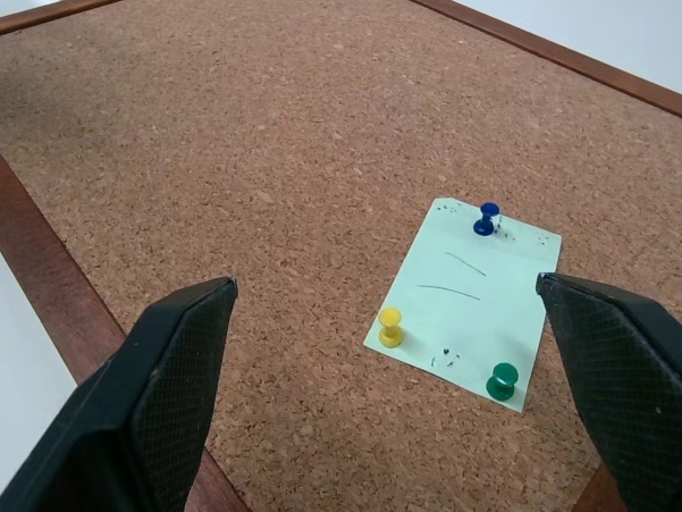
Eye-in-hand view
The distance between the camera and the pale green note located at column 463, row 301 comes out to 5.9 inches.
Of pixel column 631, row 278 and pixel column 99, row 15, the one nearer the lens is pixel column 631, row 278.
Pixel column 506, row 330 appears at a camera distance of 5.6 inches.
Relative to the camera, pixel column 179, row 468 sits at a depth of 2.7 inches.
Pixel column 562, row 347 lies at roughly 3.7 inches from the camera.
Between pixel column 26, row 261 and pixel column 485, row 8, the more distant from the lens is pixel column 485, row 8.
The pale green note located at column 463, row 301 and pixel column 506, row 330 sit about 0.6 inches from each other.
